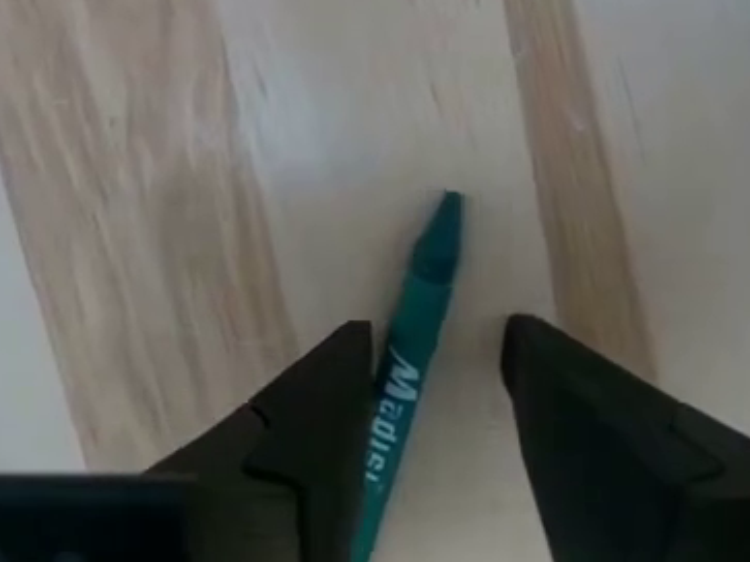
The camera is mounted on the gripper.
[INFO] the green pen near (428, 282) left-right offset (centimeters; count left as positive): +0.4
